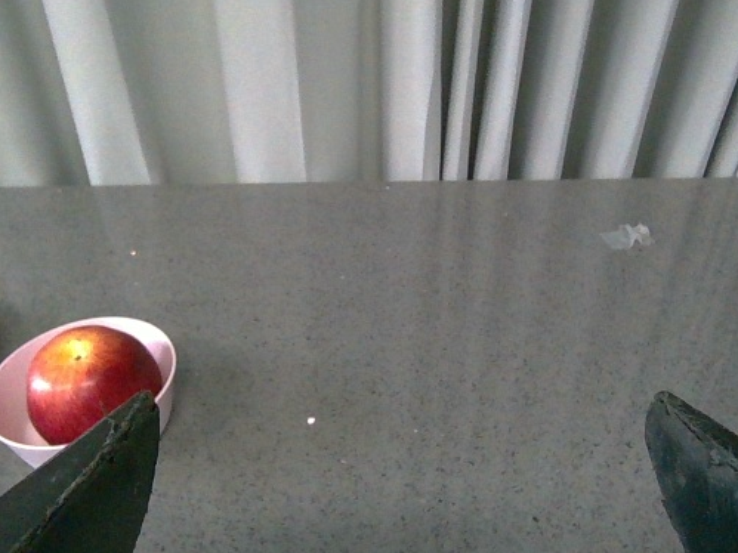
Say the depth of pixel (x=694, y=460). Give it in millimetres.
Its depth is about 88 millimetres.
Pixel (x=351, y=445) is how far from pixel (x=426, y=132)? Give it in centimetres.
Around 41.7 centimetres.
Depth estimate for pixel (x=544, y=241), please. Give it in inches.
24.8 inches.
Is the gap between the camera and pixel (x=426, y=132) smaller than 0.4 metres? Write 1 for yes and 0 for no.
0
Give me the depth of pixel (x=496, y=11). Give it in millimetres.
The camera is 620 millimetres from pixel (x=496, y=11).
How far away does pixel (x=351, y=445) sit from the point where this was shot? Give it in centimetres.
I'd estimate 39.0 centimetres.
